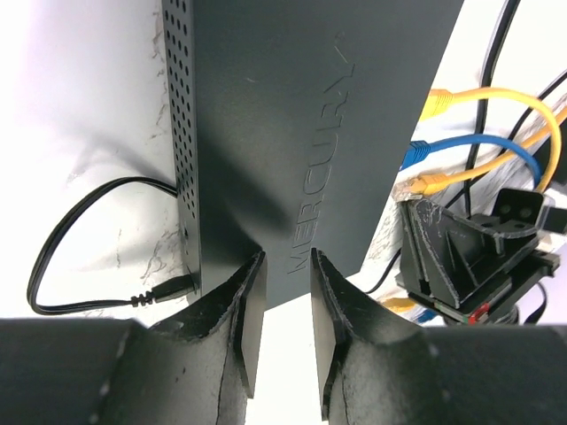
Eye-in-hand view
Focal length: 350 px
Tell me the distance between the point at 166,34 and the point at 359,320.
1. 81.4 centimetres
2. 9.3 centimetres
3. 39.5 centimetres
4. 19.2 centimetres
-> 2.
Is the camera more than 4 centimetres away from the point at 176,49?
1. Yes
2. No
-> 1.
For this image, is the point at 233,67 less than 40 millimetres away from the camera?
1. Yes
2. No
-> 2.
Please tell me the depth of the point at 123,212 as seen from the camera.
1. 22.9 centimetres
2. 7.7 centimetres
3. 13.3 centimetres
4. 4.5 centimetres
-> 3.
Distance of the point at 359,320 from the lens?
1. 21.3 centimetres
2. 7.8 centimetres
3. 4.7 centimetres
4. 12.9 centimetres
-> 2.
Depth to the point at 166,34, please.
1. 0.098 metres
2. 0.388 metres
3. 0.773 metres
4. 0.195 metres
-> 1.
